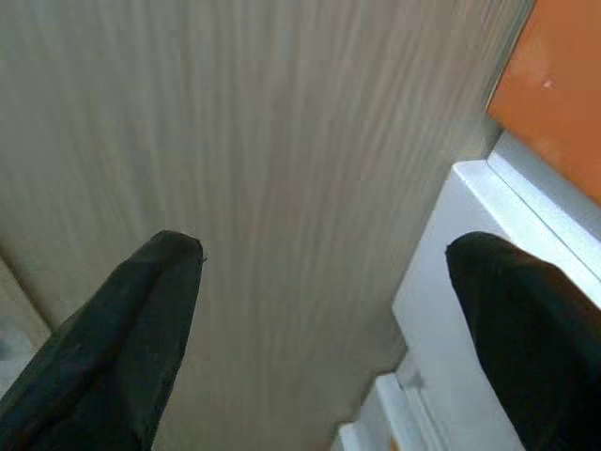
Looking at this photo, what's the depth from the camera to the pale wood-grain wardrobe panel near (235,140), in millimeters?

171 millimeters.

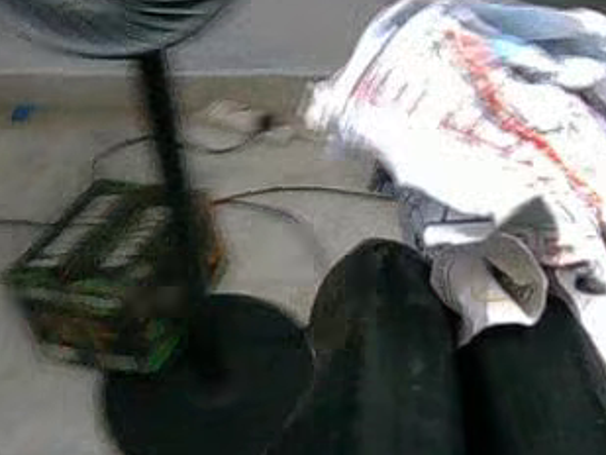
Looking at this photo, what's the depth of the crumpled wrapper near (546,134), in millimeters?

85 millimeters.

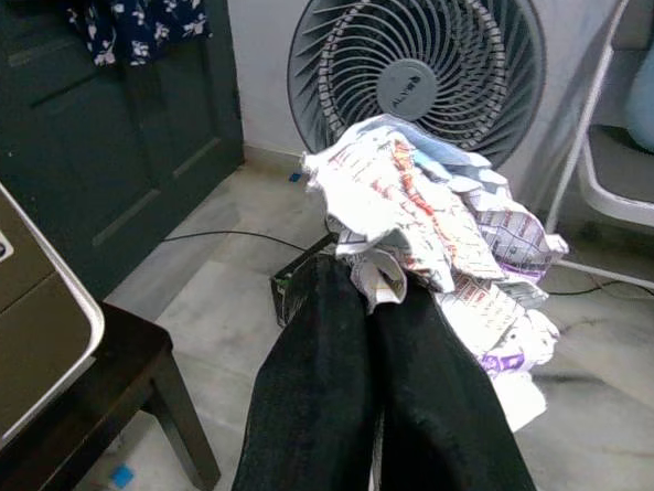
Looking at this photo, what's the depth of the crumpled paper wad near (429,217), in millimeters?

90 millimeters.

